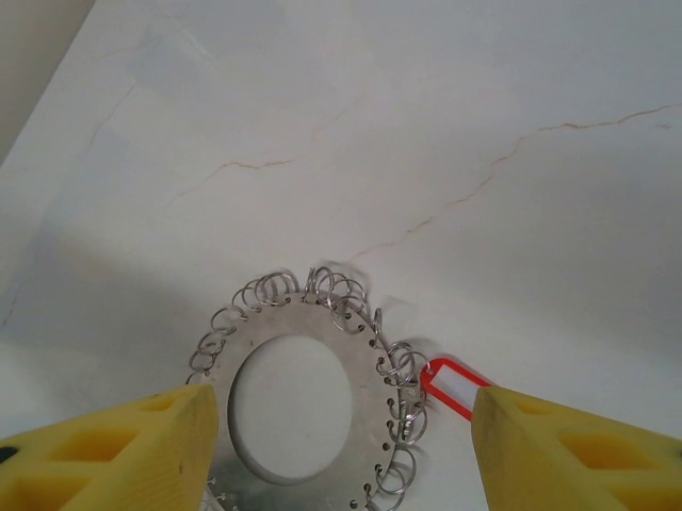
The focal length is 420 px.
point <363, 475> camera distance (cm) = 22.4
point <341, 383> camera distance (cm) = 24.7
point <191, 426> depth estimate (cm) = 8.0
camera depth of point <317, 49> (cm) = 35.0
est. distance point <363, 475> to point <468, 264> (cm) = 12.9
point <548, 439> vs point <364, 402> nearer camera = point <548, 439>
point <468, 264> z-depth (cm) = 23.8
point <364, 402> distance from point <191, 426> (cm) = 17.1
